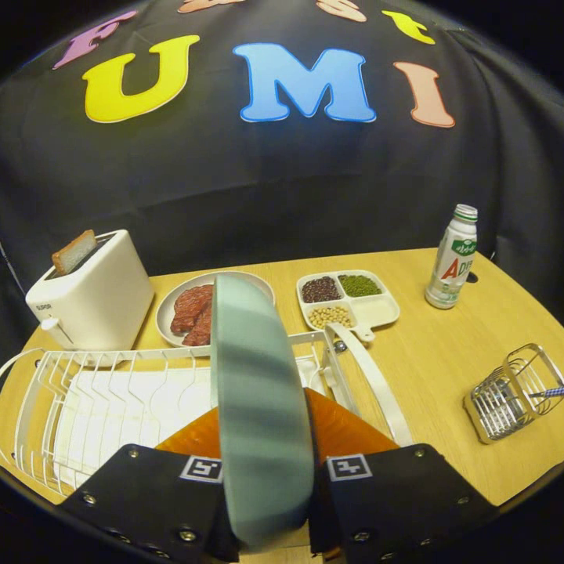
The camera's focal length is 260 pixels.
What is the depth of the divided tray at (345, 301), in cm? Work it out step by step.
Real size ~ 16.2 cm
Opposite edges: (299, 306), (399, 306)
Size in pixels = 399 - 299 = 100 px
Depth = focal length * real size / size in pixels = 260 * 16.2 / 100 = 42.1 cm
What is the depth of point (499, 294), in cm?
38.9
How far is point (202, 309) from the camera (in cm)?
40.3
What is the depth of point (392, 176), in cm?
59.1
